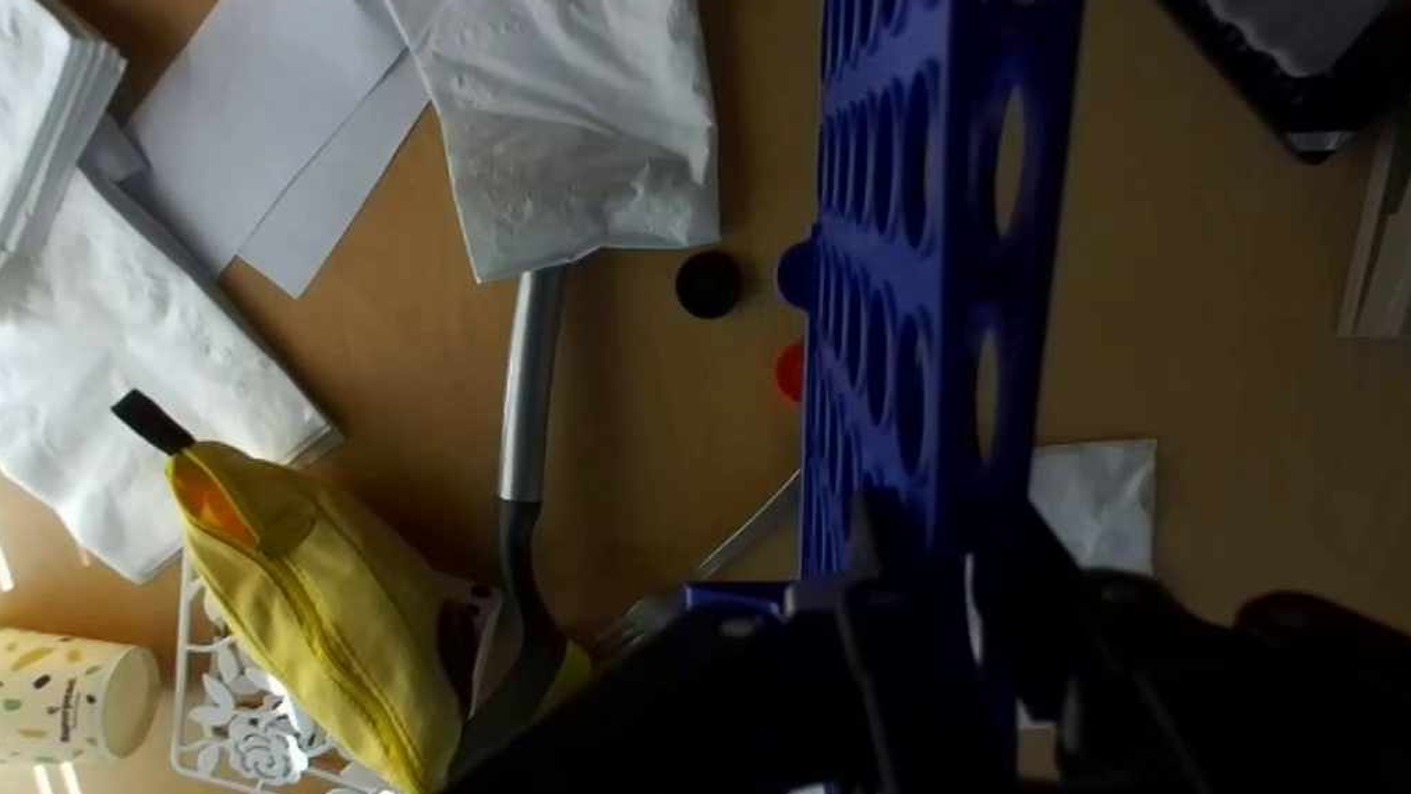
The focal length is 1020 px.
(1) Tallying items from right to left across the image, does the yellow pouch get tallied before the speckled cup?
Solution: yes
(2) If the speckled cup tows the black disc behind it, which way is the pair heading in the image, right or left?
Solution: left
(3) Suppose the picture is shown in a mirror. Does the white openwork trivet then appear on the left?
Solution: no
(4) If the black disc slides left in the image, does the sideways gap between it and the yellow pouch get smaller?
Solution: yes
